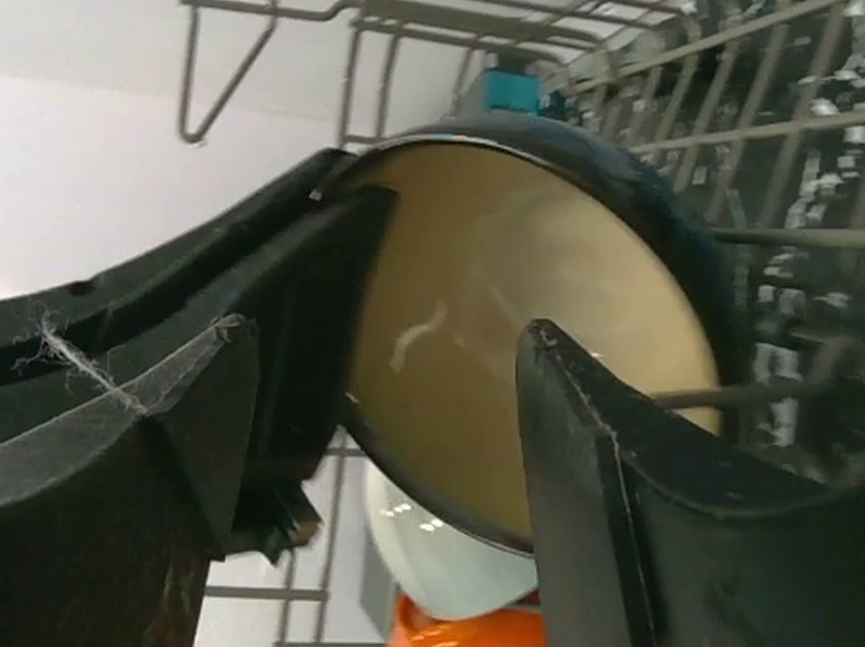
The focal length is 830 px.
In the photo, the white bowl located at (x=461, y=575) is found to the right of the gripper.
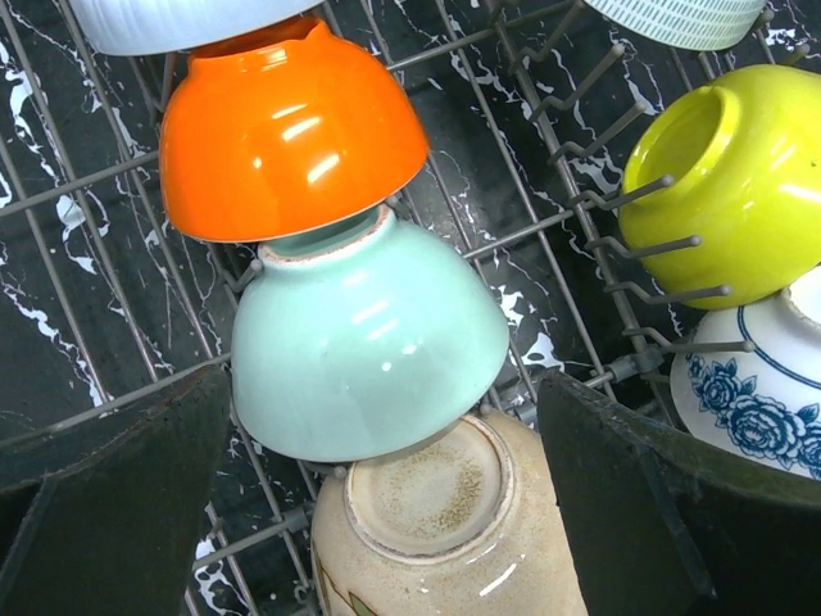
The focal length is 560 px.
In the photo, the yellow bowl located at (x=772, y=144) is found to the right of the gripper.
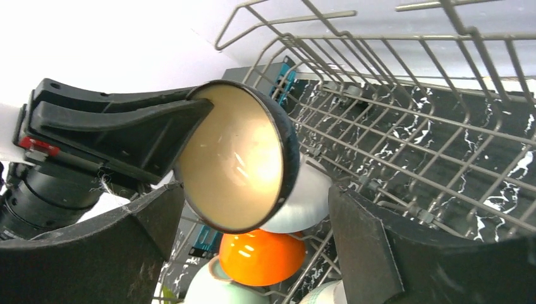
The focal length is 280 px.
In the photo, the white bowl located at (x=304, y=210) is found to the right of the gripper.
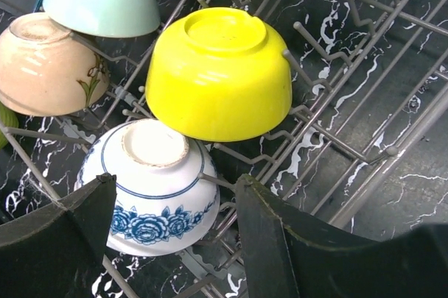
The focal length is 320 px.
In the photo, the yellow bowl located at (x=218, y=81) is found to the right of the gripper.
